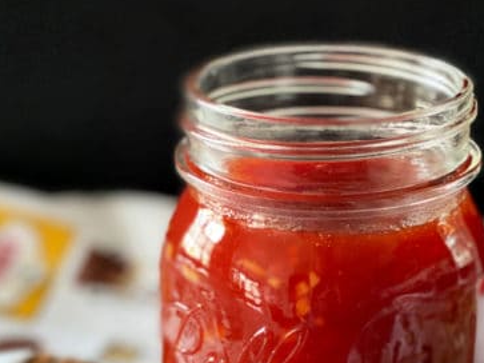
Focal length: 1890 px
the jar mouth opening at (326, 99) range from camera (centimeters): 48.0
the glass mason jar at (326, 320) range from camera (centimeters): 41.2
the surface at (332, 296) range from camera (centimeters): 41.0
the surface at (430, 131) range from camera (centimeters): 41.6
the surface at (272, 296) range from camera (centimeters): 41.4
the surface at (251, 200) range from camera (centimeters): 41.5
